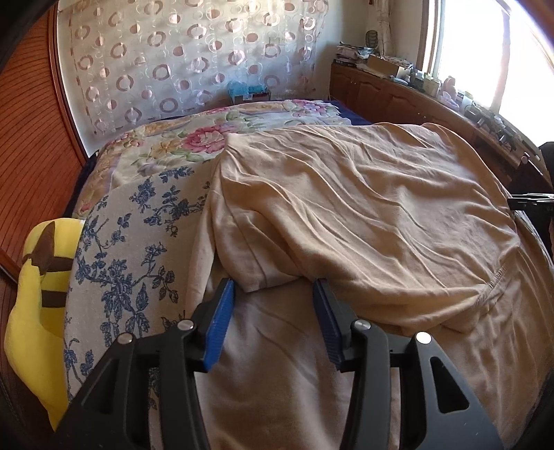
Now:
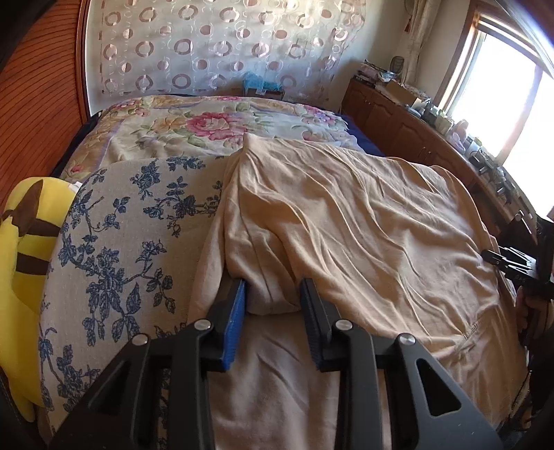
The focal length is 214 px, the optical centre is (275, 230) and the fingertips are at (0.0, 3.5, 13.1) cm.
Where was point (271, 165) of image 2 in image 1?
[251, 154]
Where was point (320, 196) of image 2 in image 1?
[302, 171]
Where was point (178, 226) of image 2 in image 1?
[175, 227]
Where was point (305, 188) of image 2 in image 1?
[287, 167]
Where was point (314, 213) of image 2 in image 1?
[297, 187]
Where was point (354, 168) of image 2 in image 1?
[335, 140]
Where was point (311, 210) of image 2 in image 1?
[294, 185]
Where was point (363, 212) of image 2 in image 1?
[350, 177]
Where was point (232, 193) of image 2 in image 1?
[215, 185]
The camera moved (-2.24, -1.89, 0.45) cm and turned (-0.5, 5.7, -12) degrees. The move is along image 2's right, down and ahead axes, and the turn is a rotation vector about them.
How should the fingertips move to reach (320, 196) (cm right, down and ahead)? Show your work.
In image 1: (302, 171)
Lens distortion: small
Corrected for the turn = (302, 171) rotated by (0.5, -5.7, 12) degrees = (293, 174)
Parallax in x = 293 - 320 = -27 px
Pixels from centre = 293 - 275 = 18 px
Depth = (focal length × move right - pixels from centre × move ahead) / parallax = (214 × (-2.24) - 18 × 0.45) / (-27) = (-479.36 - 8.1) / (-27) = -487.46 / (-27) = 18.1 cm
Right of the camera = (x - centre x) × depth / focal length = (320 - 275) × 18.1 / 214 = 3.8 cm
Down from the camera = (y - centre y) × depth / focal length = (196 - 230) × 18.1 / 214 = -2.9 cm
From the fingertips = (right, down, depth) - fingertips = (3.8, -2.9, 18.1) - (0.0, 3.5, 13.1) = (3.8, -6.4, 5.0) cm
Would the fingertips close on that exact spot? no
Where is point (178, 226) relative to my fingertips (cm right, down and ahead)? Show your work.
In image 1: (175, 227)
Lens distortion: too large to triangulate
Estimated depth ≈ 14.4 cm
Right of the camera ≈ -7.0 cm
Down from the camera ≈ -0.3 cm
From the fingertips = (right, down, depth) - fingertips = (-7.0, -0.3, 14.4) - (0.0, 3.5, 13.1) = (-7.0, -3.8, 1.3) cm
Would the fingertips close on that exact spot? no
